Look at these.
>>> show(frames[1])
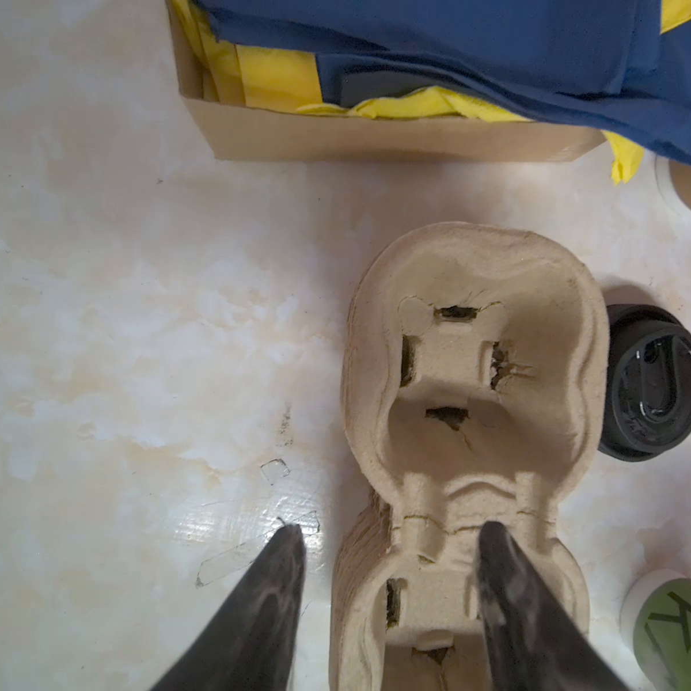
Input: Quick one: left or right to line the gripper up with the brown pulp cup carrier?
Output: right
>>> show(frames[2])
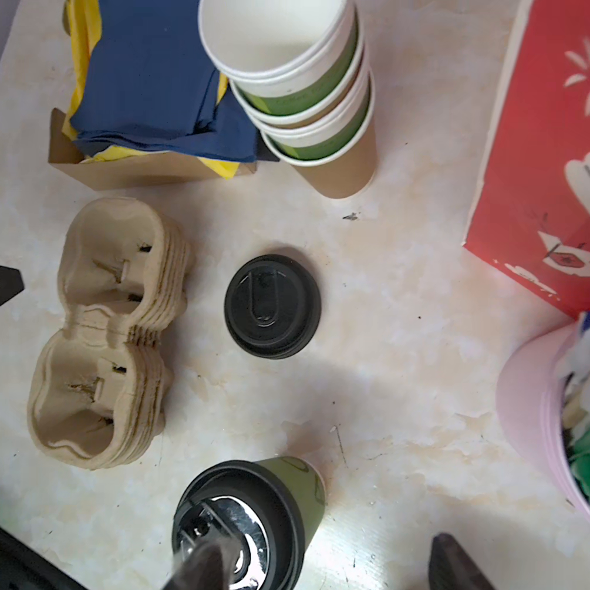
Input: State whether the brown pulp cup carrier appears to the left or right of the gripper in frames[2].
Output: left
